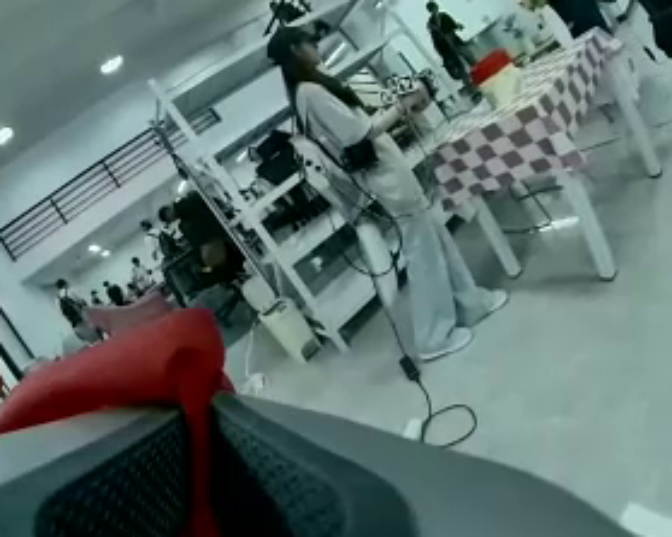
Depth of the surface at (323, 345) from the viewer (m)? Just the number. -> 2.43
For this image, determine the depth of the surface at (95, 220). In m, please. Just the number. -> 4.35
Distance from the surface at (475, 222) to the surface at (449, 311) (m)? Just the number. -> 1.13
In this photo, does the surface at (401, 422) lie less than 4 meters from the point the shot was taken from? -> yes
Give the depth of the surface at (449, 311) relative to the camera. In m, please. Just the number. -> 1.76
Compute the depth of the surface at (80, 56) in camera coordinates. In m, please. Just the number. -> 1.90
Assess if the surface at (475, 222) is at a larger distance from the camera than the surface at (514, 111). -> yes
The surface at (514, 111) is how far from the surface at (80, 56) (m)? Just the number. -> 2.70
